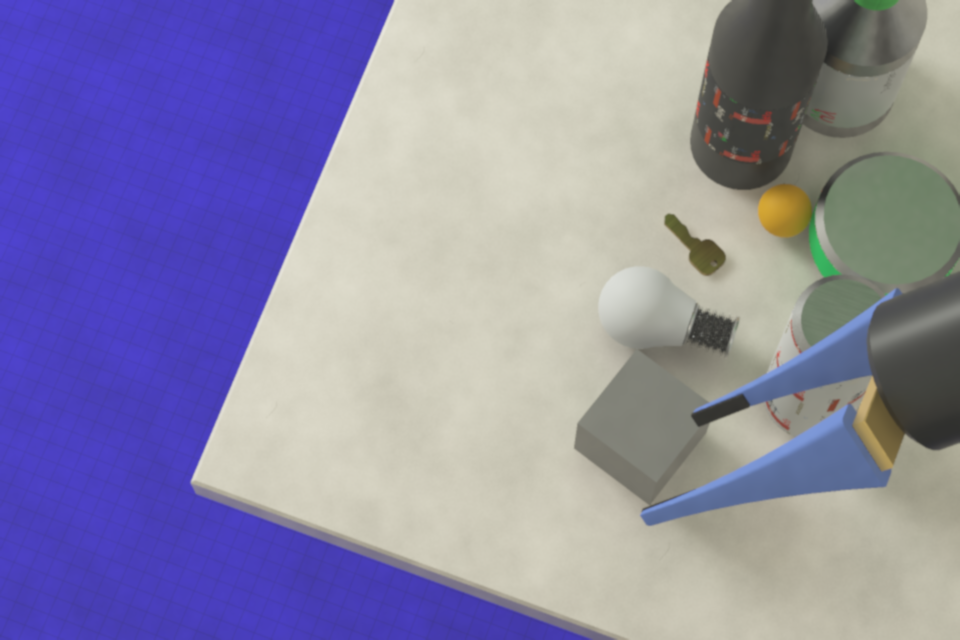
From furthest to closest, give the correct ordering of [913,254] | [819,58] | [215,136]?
[215,136], [913,254], [819,58]

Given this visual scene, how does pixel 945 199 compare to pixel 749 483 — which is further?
pixel 945 199

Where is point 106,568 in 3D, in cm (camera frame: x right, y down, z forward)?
(-35.1, 23.3, 207.5)

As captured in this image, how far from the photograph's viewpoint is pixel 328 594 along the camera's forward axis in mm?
2066

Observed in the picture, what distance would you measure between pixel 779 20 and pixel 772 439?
0.25m

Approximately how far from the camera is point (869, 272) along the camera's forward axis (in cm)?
122.3

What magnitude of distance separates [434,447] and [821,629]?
0.23 meters

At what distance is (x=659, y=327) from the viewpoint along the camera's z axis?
1.21 meters

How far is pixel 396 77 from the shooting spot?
4.263 feet

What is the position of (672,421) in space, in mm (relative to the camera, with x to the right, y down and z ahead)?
(103, 54, 1178)

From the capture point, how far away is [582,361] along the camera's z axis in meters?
1.24

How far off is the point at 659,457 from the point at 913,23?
0.889 feet

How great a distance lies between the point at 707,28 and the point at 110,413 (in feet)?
3.23

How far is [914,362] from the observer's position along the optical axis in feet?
2.86

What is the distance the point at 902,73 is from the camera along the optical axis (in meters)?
1.23

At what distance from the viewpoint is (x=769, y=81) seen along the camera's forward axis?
1.14m

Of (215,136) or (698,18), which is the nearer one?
(698,18)
